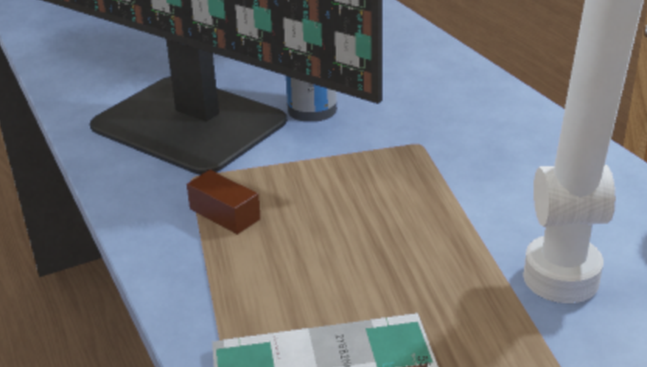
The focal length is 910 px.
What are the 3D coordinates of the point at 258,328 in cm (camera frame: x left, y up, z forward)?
(6.1, -13.6, 85.1)

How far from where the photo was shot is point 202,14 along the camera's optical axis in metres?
1.056

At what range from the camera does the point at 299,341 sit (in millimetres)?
822

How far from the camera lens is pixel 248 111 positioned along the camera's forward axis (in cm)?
118.2

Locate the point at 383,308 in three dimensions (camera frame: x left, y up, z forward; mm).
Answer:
(-57, -119, 869)

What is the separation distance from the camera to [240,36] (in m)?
1.036

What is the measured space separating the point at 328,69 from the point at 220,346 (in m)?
0.329

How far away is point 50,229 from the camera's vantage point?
210.4 centimetres

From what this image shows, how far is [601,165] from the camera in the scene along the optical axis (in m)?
0.795

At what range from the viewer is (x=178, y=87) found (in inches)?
45.82

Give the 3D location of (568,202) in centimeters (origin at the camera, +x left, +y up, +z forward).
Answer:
(-21.8, -1.7, 81.3)

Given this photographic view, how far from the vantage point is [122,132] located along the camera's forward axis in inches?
45.09

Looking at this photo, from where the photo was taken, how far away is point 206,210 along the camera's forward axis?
3.255 ft
